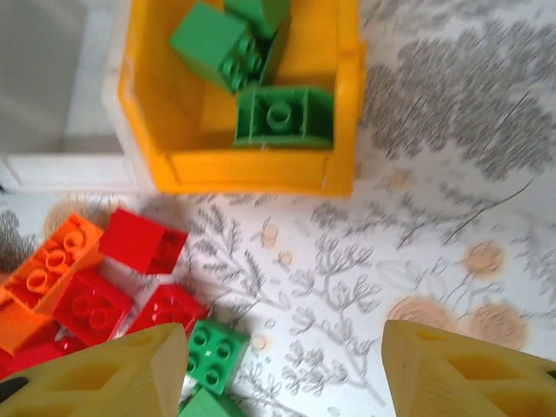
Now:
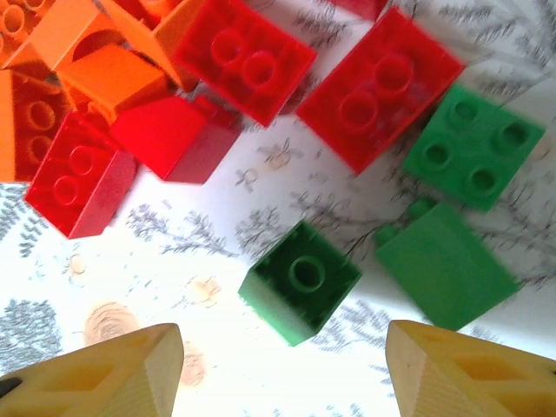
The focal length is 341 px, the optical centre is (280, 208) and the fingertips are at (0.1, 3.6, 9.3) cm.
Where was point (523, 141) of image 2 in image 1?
[232, 349]
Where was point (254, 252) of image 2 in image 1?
out of view
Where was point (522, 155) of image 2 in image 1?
[232, 358]
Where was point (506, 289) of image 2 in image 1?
out of view
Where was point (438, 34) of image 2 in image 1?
[203, 279]
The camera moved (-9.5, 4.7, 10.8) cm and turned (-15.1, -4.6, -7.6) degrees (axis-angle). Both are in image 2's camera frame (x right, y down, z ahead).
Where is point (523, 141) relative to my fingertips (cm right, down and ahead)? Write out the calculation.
In image 1: (232, 349)
Lens distortion: small
With the camera's turn undone = (232, 349) rotated by (15.1, 4.6, 7.6) degrees = (251, 246)
Shift in x = 251 - 523 = -272 px
Pixels from centre = 251 - 280 = -29 px
Depth = (focal length * move right - pixels from centre * move ahead) / shift = (341 * (-9.5) - (-29) * 10.8) / (-272) = (-3239.5 - (-313.2)) / (-272) = -2926.3 / (-272) = 10.8 cm
Right of the camera = (x - centre x) * depth / focal length = (523 - 280) * 10.8 / 341 = 7.7 cm
Down from the camera = (y - centre y) * depth / focal length = (141 - 208) * 10.8 / 341 = -2.1 cm
From the fingertips = (right, down, depth) - fingertips = (7.7, -2.1, 10.8) - (0.1, 3.6, 9.3) = (7.6, -5.7, 1.5) cm
Is that point where the fingertips would close? no
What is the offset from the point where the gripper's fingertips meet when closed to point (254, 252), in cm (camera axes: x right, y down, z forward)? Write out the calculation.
In image 1: out of view, so can't triangulate
Depth ≈ 15.0 cm
Right of the camera = (x - centre x) * depth / focal length = (254 - 280) * 15.0 / 341 = -1.1 cm
Down from the camera = (y - centre y) * depth / focal length = (252 - 208) * 15.0 / 341 = 1.9 cm
From the fingertips = (right, down, depth) - fingertips = (-1.1, 1.9, 15.0) - (0.1, 3.6, 9.3) = (-1.2, -1.7, 5.7) cm
Is that point where the fingertips would close? no
